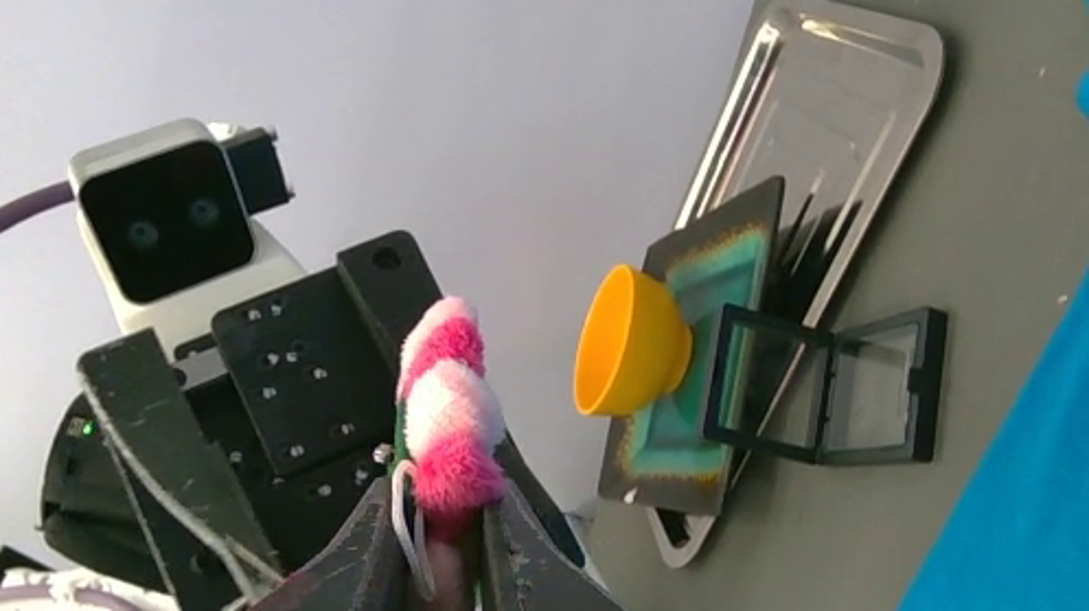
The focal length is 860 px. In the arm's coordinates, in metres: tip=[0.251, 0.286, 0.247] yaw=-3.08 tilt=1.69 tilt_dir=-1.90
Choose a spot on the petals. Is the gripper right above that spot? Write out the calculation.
Petals: pixel (454, 419)
Where the gripper would land: right of the image
Error right in the image ≈ 0.021 m (measured in the arm's xy plane; from this camera angle, the point appears left of the landing spot)
Error up in the image ≈ -0.013 m
Image right, in the arm's axes = (cos(yaw), sin(yaw)) = (cos(-3.08), sin(-3.08)) = (-0.998, -0.062)
Image up, in the arm's axes = (-sin(yaw), cos(yaw)) = (0.062, -0.998)
Move = error right · image right + error up · image up = 0.021 · (-0.998, -0.062) + (-0.013) · (0.062, -0.998) = (-0.022, 0.012) m
New position = tip + move = (0.251, 0.286) + (-0.022, 0.012) = (0.229, 0.298) m
Length of the move = √((-0.022)² + 0.012²) = 0.025 m
Lined up (within 0.02 m)? 0.025 ≥ 0.02, so no
